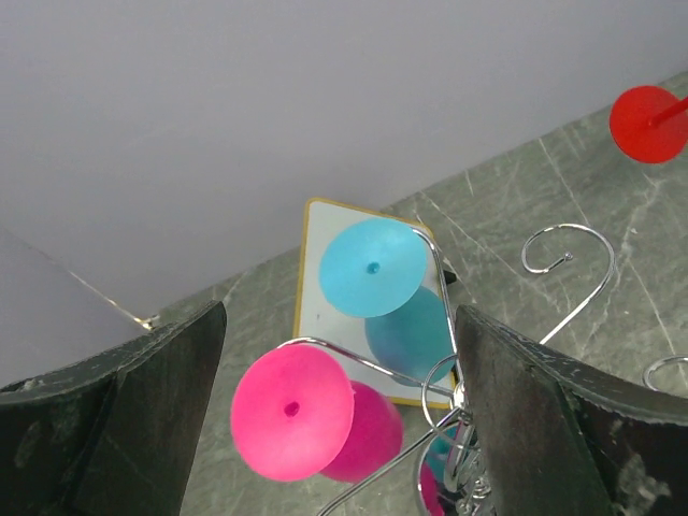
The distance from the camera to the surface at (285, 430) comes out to 0.237 metres.
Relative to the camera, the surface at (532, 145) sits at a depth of 0.765 metres.
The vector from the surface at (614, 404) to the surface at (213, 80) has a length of 0.553 metres.
